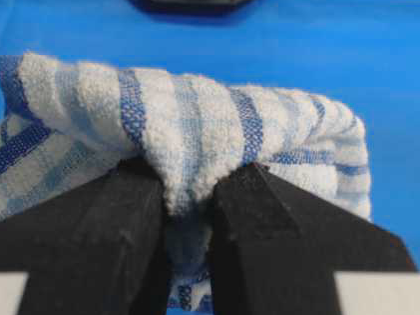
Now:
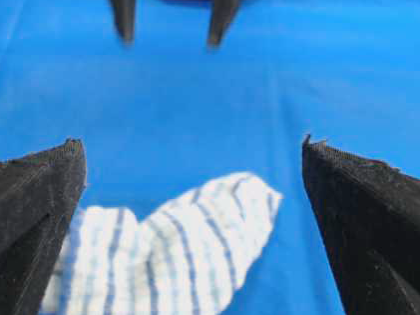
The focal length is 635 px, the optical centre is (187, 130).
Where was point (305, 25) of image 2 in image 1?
[300, 43]
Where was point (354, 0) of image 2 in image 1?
[351, 14]
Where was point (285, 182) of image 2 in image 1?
hidden
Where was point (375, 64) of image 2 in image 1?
[374, 86]
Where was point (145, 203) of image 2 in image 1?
hidden
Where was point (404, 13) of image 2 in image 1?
[403, 27]
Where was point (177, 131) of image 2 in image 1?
hidden
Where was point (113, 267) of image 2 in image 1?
out of view
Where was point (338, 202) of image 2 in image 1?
on the gripper
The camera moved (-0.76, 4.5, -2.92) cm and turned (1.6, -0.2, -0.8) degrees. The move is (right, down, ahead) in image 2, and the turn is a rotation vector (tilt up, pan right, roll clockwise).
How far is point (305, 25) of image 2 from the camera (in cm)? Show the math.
In image 1: (300, 43)
Lens distortion: small
Without the rotation = (300, 43) rotated by (-1.6, 0.2, 0.8) degrees = (303, 63)
Parallax in y = 63 - 25 = 38 px
Pixels from centre = 63 - 130 = -67 px
Depth = (focal length * move down - pixels from centre * move ahead) / parallax = (635 * 4.5 - (-67) * (-2.92)) / 38 = (2857.5 - 195.64) / 38 = 2661.86 / 38 = 70.0 cm
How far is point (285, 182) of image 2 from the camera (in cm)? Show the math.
In image 1: hidden, so can't triangulate
Depth: about 52.3 cm
